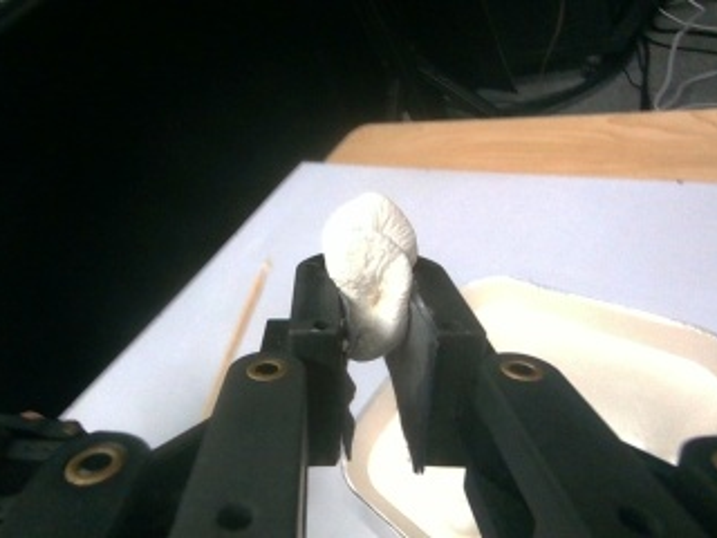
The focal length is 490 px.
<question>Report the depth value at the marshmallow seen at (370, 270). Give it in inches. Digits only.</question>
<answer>3.7</answer>
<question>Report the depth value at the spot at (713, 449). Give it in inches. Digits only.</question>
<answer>2.4</answer>
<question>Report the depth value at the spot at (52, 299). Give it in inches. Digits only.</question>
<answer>36.8</answer>
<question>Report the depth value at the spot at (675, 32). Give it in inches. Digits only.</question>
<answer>58.4</answer>
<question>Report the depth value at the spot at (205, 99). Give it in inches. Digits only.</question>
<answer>42.7</answer>
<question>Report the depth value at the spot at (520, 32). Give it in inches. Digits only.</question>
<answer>56.9</answer>
